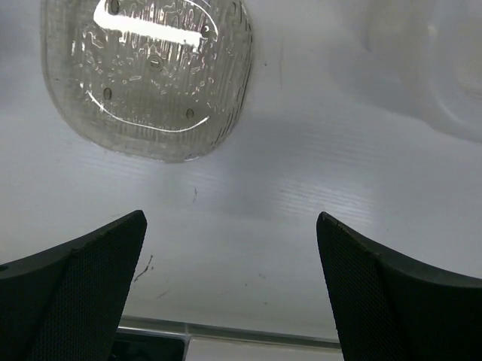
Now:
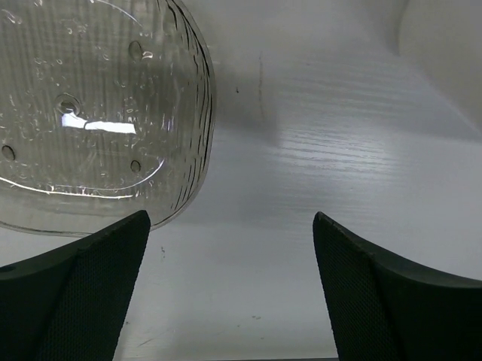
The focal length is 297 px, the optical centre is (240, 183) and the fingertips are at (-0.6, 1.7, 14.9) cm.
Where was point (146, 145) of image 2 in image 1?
[200, 99]
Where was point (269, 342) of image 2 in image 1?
[272, 310]
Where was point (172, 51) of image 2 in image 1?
[229, 31]
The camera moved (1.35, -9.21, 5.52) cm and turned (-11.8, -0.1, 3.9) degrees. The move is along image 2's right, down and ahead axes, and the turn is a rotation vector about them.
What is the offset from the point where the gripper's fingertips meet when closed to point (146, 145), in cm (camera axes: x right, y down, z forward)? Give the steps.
Same point in image 1: (200, 99)
Lens distortion: small
Without the rotation = (200, 99) rotated by (11.8, 0.1, -3.9) degrees = (189, 31)
Parallax in y = 31 - 145 = -114 px
Pixels from centre = 31 - 183 = -152 px
Depth = (focal length * move down - pixels from centre * move ahead) / parallax = (297 * (-9.21) - (-152) * 5.52) / (-114) = (-2735.37 - (-839.04)) / (-114) = -1896.33 / (-114) = 16.6 cm
Right of the camera = (x - centre x) * depth / focal length = (146 - 240) * 16.6 / 297 = -5.3 cm
Down from the camera = (y - centre y) * depth / focal length = (145 - 183) * 16.6 / 297 = -2.1 cm
From the fingertips = (right, down, depth) - fingertips = (-5.3, -2.1, 16.6) - (-0.6, 1.7, 14.9) = (-4.7, -3.8, 1.7) cm
Would closing now pinch that exact spot? no
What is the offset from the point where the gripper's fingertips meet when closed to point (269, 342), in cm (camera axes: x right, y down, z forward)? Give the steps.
Same point in image 1: (272, 310)
Lens distortion: small
Without the rotation = (272, 310) rotated by (11.8, 0.1, -3.9) degrees = (277, 240)
Parallax in y = 240 - 342 = -102 px
Pixels from centre = 240 - 183 = 57 px
Depth = (focal length * move down - pixels from centre * move ahead) / parallax = (297 * (-9.21) - 57 * 5.52) / (-102) = (-2735.37 - 314.64) / (-102) = -3050.01 / (-102) = 29.9 cm
Right of the camera: about 3.0 cm
Down from the camera: about 16.2 cm
From the fingertips = (right, down, depth) - fingertips = (3.0, 16.2, 29.9) - (-0.6, 1.7, 14.9) = (3.6, 14.5, 15.0) cm
Would closing now pinch that exact spot? no
